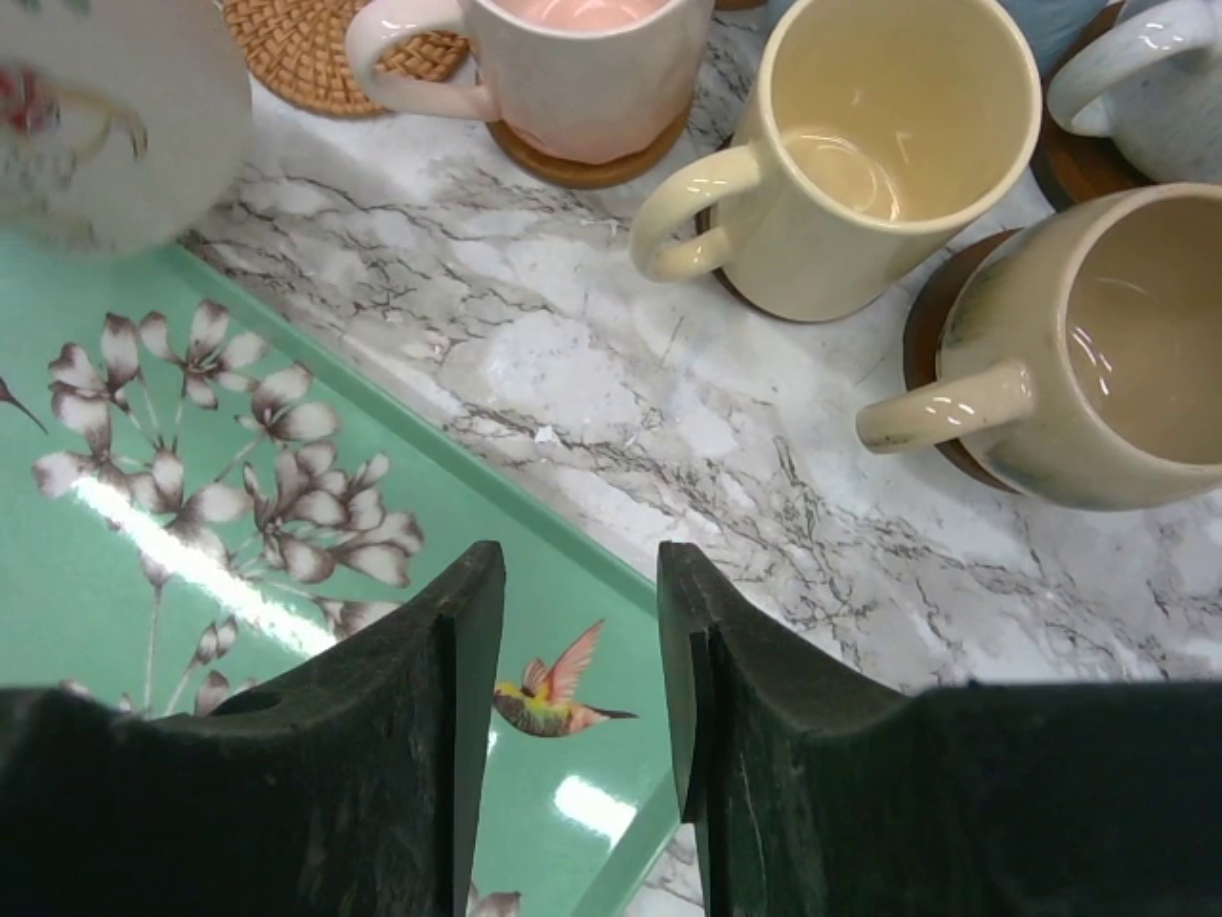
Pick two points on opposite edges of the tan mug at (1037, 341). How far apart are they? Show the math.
True size ≈ 8.7 cm
Endpoints: (1037, 224), (1037, 495)
Size in pixels = 495 - 224 = 271 px
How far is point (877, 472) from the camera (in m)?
0.30
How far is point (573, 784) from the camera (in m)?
0.29
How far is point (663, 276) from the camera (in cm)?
27.2
